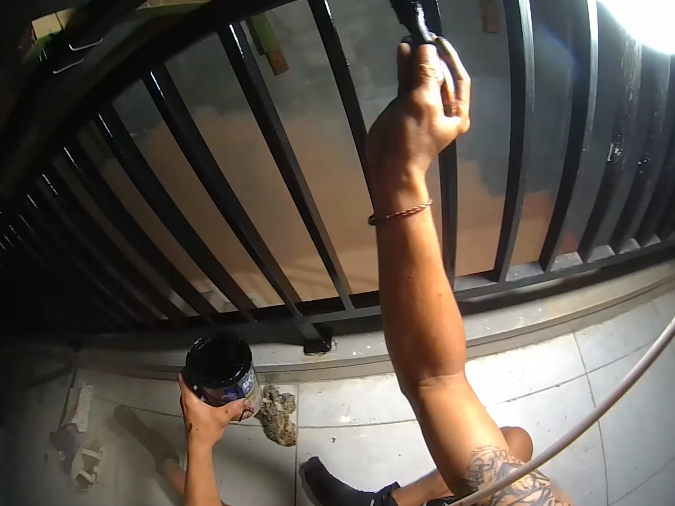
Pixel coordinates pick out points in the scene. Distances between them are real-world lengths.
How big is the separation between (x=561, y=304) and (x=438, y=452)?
55.7 centimetres

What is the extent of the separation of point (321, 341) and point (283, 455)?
0.346 meters

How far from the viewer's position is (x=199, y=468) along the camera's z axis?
11.53 inches

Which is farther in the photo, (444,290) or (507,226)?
(507,226)

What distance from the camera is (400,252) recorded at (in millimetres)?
248

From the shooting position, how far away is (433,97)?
19.3 centimetres

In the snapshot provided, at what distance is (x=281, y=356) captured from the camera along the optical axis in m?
0.687

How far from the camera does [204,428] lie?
12.67 inches

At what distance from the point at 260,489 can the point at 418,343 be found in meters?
0.685

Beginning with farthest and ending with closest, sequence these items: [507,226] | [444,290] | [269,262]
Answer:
[269,262], [507,226], [444,290]

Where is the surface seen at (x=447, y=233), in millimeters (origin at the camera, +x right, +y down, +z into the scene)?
(163, -30, 412)

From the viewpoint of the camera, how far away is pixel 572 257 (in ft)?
1.530

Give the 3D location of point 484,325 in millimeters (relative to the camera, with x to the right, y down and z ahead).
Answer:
(333, 161, 585)

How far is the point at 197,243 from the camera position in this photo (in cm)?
45.1

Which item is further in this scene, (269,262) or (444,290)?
(269,262)

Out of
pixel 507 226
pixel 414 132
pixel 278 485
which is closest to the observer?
pixel 414 132

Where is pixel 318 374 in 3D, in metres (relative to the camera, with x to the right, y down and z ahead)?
(-0.053, 0.335, 0.753)

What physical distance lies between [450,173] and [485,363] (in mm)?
555

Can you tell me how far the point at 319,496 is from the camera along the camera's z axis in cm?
51.1

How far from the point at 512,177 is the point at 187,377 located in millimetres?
547

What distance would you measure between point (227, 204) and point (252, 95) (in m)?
0.165

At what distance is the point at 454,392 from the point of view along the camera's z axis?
0.245 metres
